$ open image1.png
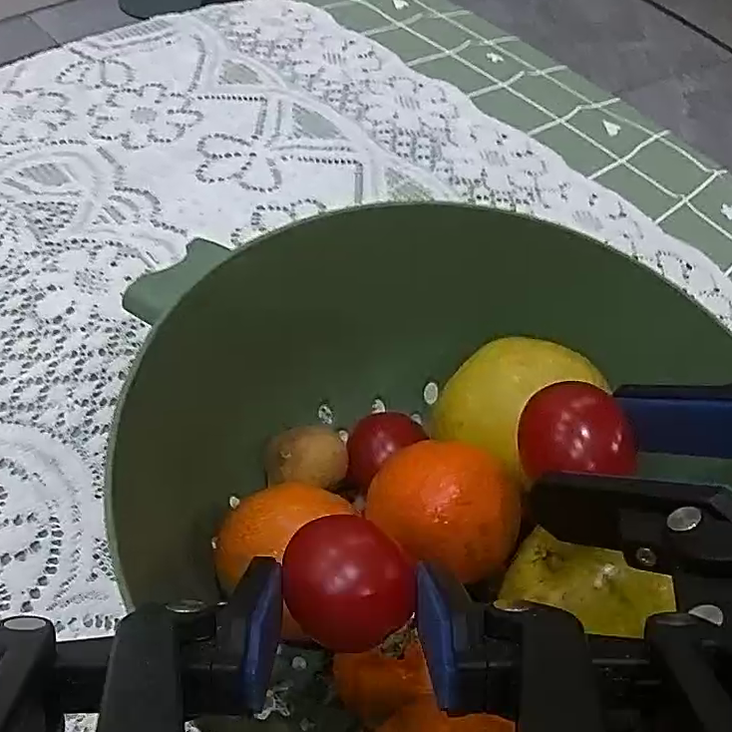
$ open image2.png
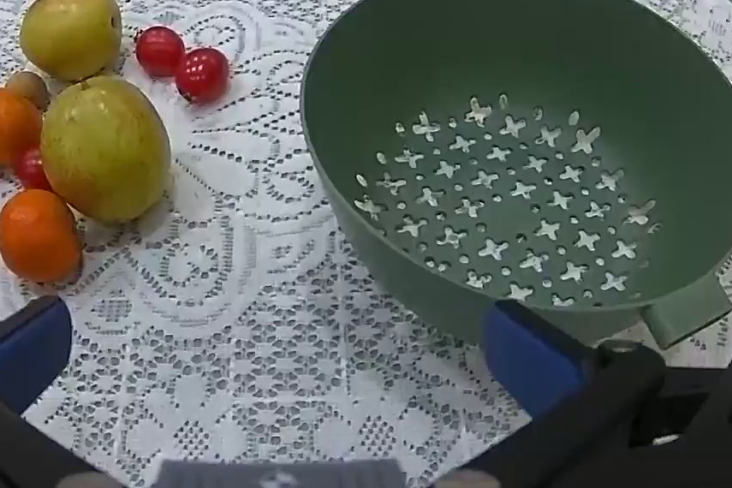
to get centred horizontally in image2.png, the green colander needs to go left.
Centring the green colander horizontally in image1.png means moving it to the right.
